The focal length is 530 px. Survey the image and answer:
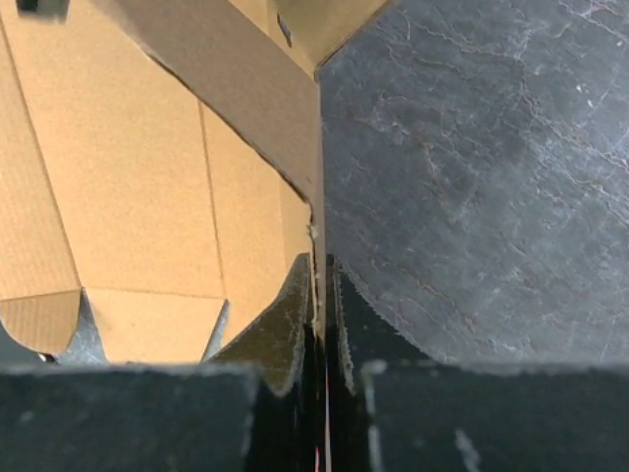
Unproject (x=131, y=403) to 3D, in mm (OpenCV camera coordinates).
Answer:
(-11, 10, 33)

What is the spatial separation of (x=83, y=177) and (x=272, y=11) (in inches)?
5.92

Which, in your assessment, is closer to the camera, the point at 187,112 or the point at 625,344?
the point at 187,112

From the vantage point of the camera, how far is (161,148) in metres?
0.26

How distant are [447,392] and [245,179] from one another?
0.775 feet

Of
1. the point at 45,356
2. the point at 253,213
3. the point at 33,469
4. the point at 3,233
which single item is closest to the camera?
the point at 33,469

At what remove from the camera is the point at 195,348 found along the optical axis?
32.4 centimetres

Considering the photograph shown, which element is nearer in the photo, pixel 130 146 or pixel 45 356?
pixel 130 146

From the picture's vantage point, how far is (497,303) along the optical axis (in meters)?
0.30

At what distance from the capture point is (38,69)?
9.64 inches

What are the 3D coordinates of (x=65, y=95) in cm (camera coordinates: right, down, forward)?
(-11.9, -6.8, 25.2)

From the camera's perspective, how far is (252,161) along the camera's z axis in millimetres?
257

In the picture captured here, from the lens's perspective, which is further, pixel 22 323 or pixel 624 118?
pixel 22 323

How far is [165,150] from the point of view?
0.859 ft

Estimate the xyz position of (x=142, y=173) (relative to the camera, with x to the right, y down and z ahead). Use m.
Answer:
(-0.088, -0.032, 0.271)

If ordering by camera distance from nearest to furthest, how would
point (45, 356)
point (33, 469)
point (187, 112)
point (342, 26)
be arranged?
point (33, 469) → point (342, 26) → point (187, 112) → point (45, 356)

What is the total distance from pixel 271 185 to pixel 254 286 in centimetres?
6.5

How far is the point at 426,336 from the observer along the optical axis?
31.0 centimetres

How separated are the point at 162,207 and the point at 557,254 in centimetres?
22.1

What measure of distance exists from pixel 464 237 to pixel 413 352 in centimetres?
22.9

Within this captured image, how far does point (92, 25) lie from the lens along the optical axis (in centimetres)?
23.2

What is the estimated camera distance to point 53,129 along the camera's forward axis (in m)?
0.26

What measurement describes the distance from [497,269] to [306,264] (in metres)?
0.20
